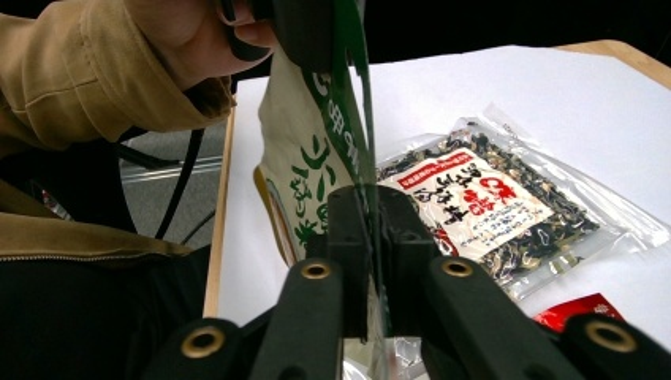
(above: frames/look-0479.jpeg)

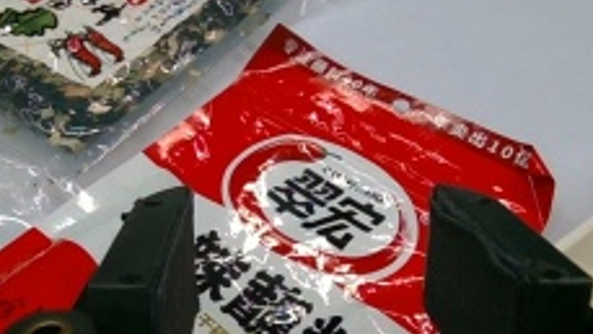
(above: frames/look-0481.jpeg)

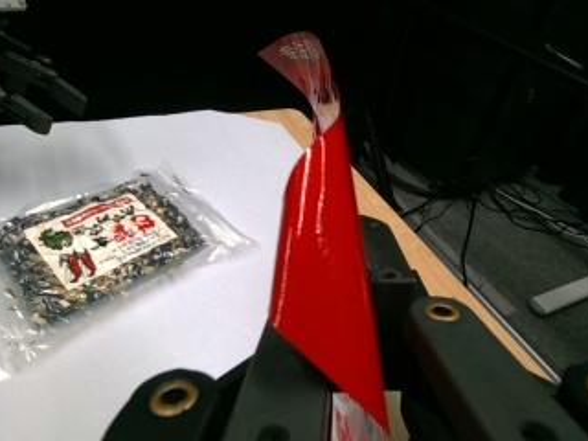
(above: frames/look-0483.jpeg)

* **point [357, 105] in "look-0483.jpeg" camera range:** 1.64 metres
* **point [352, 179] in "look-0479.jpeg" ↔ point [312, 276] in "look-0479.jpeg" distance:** 0.05 metres
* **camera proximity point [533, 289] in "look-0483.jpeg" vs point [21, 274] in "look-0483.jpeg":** point [21, 274] in "look-0483.jpeg"
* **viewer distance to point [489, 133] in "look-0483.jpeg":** 1.50 metres
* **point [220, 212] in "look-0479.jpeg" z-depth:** 0.32 metres
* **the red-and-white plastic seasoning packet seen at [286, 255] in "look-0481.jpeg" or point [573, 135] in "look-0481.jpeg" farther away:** point [573, 135] in "look-0481.jpeg"
